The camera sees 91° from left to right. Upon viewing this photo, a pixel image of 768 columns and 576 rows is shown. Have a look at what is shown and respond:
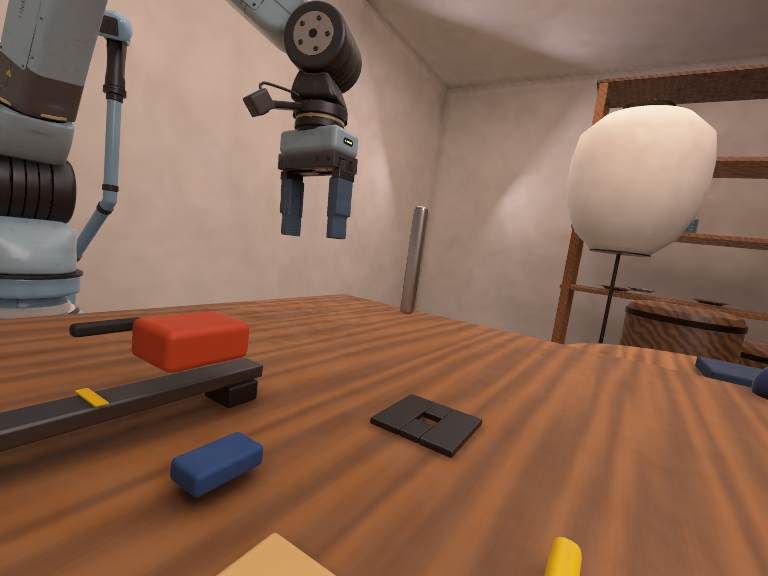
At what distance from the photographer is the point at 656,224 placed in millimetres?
2587

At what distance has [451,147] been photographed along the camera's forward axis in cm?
550.0

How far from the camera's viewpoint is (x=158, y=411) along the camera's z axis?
0.394m

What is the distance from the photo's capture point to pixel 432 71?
5.024 meters

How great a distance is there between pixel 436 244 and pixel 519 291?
1379 mm

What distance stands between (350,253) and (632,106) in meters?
2.795

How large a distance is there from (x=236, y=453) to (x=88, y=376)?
0.939 ft

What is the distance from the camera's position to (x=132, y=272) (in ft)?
7.731

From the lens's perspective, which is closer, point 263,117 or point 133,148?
point 133,148

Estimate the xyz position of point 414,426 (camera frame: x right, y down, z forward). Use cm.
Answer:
(3.4, 15.3, 41.8)

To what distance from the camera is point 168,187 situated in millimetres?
2450

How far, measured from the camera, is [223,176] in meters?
2.763

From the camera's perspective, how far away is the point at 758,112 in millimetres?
3804

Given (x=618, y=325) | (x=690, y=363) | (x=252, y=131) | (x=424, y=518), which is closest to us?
(x=424, y=518)

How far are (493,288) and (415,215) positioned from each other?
15.960 ft

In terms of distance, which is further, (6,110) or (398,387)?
(6,110)

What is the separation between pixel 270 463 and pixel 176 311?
0.600 metres

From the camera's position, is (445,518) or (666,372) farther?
(666,372)

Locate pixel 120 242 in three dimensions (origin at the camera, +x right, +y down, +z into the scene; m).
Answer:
(-1.578, -0.272, 2.271)

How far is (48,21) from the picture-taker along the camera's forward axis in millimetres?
570

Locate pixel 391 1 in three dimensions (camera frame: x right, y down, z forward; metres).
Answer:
(0.073, -2.783, 3.685)

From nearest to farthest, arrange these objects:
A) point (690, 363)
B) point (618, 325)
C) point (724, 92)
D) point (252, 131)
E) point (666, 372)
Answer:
1. point (666, 372)
2. point (690, 363)
3. point (252, 131)
4. point (724, 92)
5. point (618, 325)

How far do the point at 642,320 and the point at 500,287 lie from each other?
3357 mm
